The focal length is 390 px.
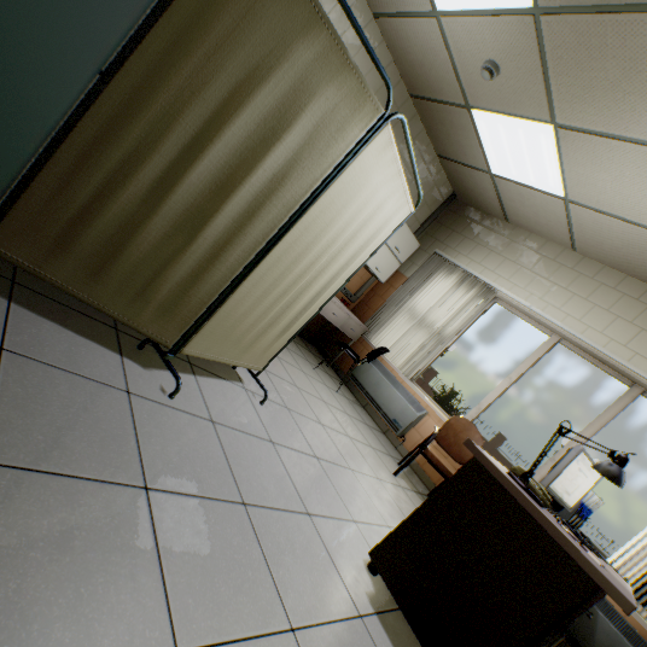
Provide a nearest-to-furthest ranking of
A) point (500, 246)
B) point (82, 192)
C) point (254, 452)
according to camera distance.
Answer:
point (82, 192) → point (254, 452) → point (500, 246)

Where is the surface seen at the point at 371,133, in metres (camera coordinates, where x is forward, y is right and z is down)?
(1.82, 0.22, -0.88)

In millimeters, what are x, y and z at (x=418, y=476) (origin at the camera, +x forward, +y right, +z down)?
(4745, 1136, 1858)

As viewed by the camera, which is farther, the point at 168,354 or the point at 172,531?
the point at 168,354

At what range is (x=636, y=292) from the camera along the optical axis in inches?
173

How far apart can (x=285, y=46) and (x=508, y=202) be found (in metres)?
4.47

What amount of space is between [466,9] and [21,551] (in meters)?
4.28

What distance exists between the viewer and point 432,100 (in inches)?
181

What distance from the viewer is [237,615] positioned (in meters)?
1.20

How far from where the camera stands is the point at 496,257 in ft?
18.1

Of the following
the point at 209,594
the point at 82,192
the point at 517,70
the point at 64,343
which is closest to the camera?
the point at 209,594

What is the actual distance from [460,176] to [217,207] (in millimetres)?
4833

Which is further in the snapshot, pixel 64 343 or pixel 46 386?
pixel 64 343

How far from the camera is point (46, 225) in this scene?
4.73 ft

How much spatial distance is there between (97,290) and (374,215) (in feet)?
5.08

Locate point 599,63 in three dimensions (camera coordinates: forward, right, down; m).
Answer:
(2.76, 1.87, -1.77)

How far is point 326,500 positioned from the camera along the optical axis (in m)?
2.33

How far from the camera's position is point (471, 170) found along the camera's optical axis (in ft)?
17.1

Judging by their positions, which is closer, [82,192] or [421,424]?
[82,192]

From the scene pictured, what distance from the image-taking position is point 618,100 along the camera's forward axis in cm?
288

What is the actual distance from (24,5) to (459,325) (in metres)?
5.31

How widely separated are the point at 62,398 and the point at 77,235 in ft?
2.12

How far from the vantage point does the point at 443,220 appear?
6.30 m
